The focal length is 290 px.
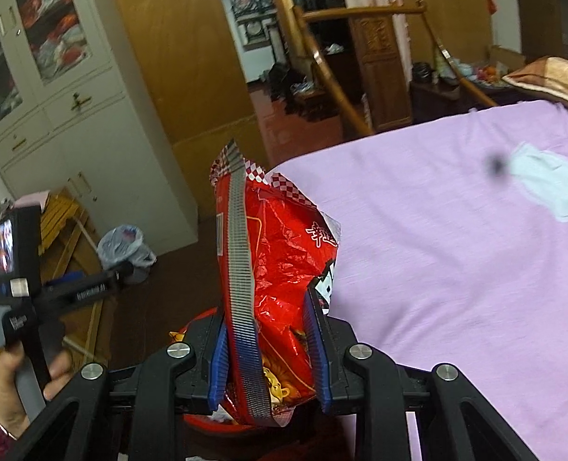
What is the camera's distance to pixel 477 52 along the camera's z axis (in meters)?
1.64

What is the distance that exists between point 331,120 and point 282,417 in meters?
3.11

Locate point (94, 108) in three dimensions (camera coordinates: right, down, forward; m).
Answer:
(-0.789, -0.509, 0.949)

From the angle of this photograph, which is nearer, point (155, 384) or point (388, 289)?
point (155, 384)

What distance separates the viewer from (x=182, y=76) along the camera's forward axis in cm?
133.2

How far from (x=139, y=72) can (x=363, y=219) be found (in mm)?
1499

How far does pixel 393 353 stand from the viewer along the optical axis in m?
0.16

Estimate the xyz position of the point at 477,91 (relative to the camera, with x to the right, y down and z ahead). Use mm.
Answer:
(675, -472, 753)

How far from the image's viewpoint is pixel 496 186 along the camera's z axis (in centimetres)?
25.5

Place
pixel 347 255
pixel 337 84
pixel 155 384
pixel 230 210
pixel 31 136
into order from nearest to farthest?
pixel 155 384, pixel 230 210, pixel 347 255, pixel 337 84, pixel 31 136

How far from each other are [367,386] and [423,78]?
205.6cm

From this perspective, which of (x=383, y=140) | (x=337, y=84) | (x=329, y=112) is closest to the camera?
(x=383, y=140)

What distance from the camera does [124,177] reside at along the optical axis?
1.19m

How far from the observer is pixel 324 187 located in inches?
11.70

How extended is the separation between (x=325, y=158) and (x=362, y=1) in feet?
5.22

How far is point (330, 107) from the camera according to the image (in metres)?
3.12

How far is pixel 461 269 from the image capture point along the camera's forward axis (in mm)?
194

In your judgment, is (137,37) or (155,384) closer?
(155,384)

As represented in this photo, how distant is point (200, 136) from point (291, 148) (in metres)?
1.12

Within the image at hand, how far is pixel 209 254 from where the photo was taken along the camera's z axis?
4.695 ft

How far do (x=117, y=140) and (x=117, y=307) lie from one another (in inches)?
31.47

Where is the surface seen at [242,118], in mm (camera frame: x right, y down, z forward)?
(-235, -645, 1579)

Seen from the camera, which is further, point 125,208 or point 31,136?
point 125,208
